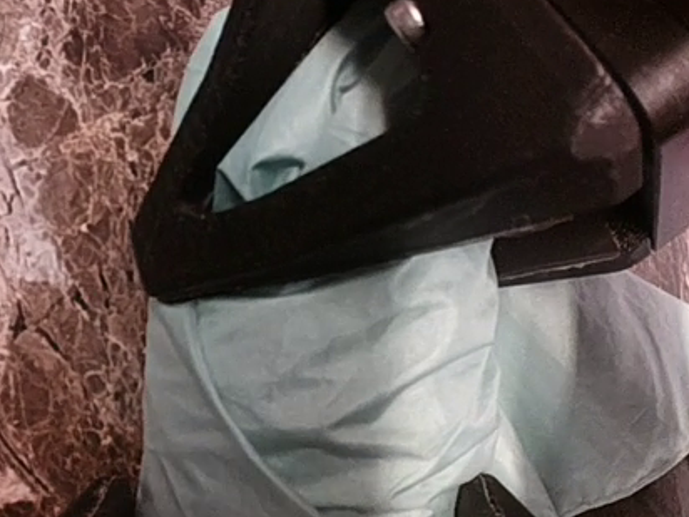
From where the camera stands, is the spot at 25,209 or the spot at 398,442 closer?

The spot at 398,442.

How far away from the viewer does the spot at 56,176 sit?

0.115 m.

Find the distance between the spot at 392,255 and the camera.

0.070 m.

The spot at 355,278 — depth?

0.079 m.

